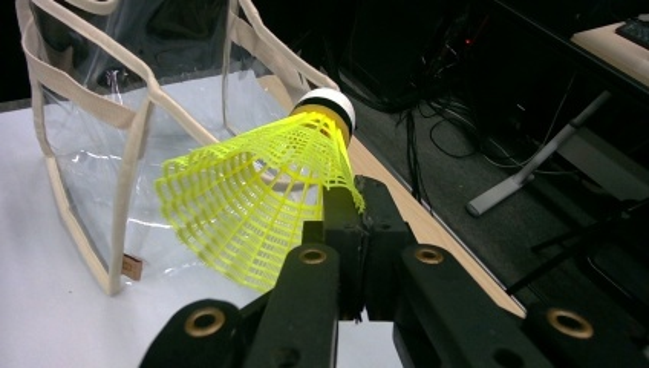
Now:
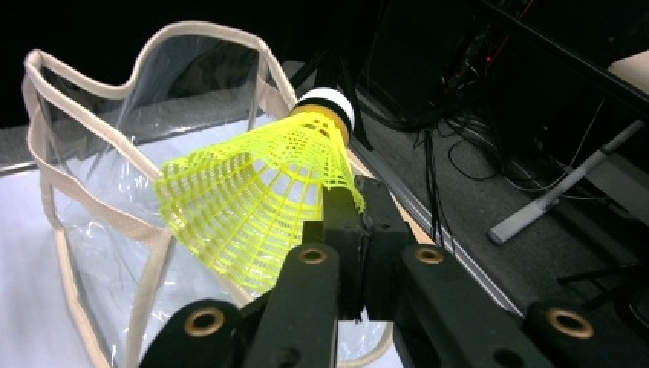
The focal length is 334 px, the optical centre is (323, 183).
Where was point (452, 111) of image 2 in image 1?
[433, 92]
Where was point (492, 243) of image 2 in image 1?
[470, 215]
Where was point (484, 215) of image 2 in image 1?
[463, 189]
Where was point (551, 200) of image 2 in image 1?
[526, 174]
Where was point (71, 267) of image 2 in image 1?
[62, 186]
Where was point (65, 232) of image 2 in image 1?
[55, 158]
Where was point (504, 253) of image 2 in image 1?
[481, 224]
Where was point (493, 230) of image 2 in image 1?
[471, 203]
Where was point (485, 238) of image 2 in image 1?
[464, 210]
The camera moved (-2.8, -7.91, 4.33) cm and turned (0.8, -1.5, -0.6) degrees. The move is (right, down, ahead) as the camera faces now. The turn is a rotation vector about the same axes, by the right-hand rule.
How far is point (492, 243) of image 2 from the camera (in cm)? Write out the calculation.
Match in image 1: (470, 215)
Lens distortion: small
Corrected for the turn = (470, 215) rotated by (-0.8, 1.5, 0.6) degrees = (480, 222)
Parallax in y = 222 - 243 = -21 px
Pixels from centre = 222 - 183 = 39 px
Depth = (focal length * move down - pixels from centre * move ahead) / parallax = (334 * (-7.91) - 39 * 4.33) / (-21) = (-2641.94 - 168.87) / (-21) = -2810.81 / (-21) = 133.8 cm
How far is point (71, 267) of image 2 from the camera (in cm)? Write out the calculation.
Match in image 1: (62, 186)
Lens distortion: small
Corrected for the turn = (62, 186) rotated by (-0.8, 1.5, 0.6) degrees = (76, 188)
Parallax in y = 188 - 267 = -79 px
Pixels from centre = 188 - 183 = 5 px
Depth = (focal length * move down - pixels from centre * move ahead) / parallax = (334 * (-7.91) - 5 * 4.33) / (-79) = (-2641.94 - 21.65) / (-79) = -2663.59 / (-79) = 33.7 cm
